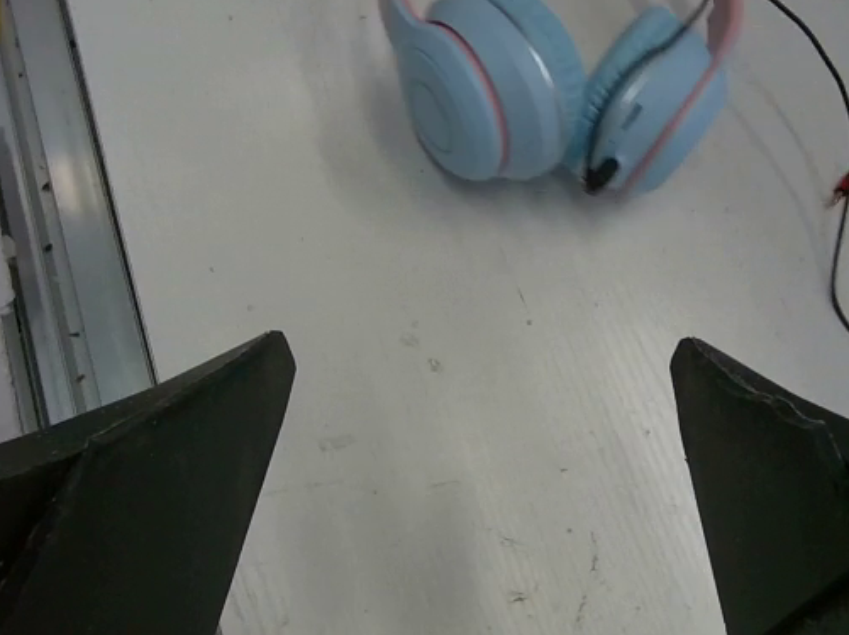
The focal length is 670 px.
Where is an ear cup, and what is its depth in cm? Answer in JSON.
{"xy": [654, 24], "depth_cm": 27.4}
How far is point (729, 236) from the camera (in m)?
0.347
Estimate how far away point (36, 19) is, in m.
0.304
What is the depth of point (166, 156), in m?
0.294
